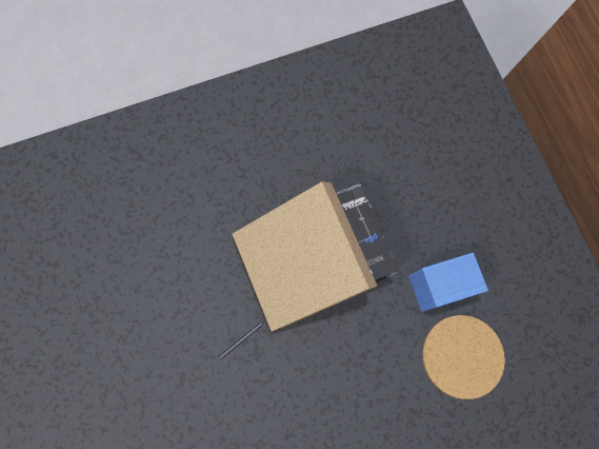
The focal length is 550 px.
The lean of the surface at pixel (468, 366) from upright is 90 degrees.
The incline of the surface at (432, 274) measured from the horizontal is 1 degree.
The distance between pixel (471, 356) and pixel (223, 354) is 0.30 metres.
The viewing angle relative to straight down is 17 degrees.
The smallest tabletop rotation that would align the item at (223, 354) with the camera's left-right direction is 40 degrees.
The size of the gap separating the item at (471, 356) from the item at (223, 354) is 0.20 metres.
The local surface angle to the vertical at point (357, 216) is 90 degrees.
